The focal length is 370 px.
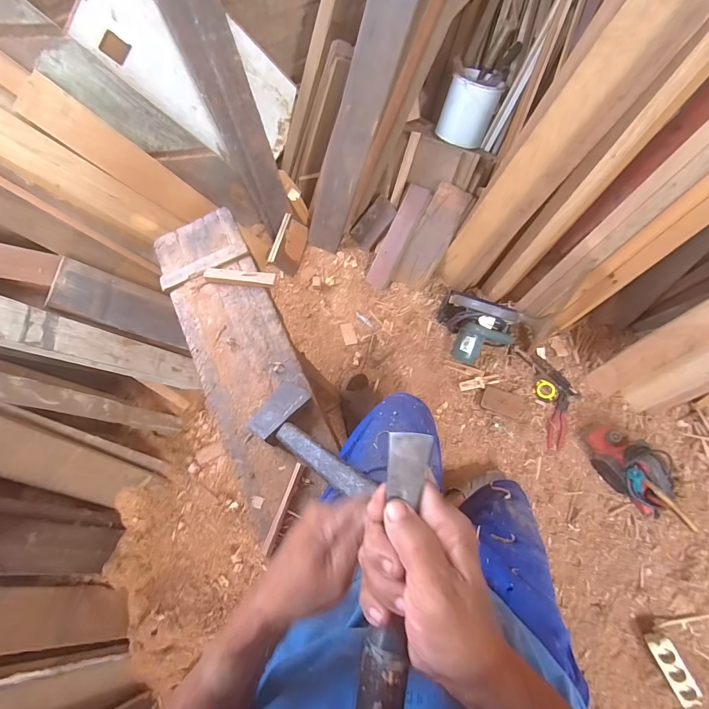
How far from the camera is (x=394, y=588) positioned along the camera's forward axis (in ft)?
0.799

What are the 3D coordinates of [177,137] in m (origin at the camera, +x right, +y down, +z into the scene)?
(-0.551, -0.677, 1.160)

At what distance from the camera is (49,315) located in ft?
2.870

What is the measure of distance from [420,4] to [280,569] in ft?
3.931

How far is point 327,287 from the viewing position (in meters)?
1.405

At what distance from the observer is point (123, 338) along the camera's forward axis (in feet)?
3.388

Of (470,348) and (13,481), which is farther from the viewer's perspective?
(470,348)

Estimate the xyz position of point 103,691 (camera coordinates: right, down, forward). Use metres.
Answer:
(-0.533, 0.716, 0.791)

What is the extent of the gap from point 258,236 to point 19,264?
0.720 m

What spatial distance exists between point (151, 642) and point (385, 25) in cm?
159.2

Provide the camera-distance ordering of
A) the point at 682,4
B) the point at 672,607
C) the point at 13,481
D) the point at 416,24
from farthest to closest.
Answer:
the point at 672,607 > the point at 416,24 > the point at 13,481 > the point at 682,4

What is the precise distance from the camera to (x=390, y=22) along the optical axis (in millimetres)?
913

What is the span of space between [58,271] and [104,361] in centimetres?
26.1

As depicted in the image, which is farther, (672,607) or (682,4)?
(672,607)

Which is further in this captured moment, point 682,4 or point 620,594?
point 620,594

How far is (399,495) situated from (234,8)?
5.140 feet

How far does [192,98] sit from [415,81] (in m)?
0.729

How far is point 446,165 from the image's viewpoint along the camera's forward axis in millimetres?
1269

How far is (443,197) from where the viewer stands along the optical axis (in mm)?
1249

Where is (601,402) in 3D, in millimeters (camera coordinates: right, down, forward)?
(804, 158, 1212)

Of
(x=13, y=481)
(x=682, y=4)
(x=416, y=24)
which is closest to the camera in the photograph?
(x=682, y=4)

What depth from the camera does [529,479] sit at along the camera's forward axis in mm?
1175

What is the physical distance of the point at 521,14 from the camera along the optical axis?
115.8 cm
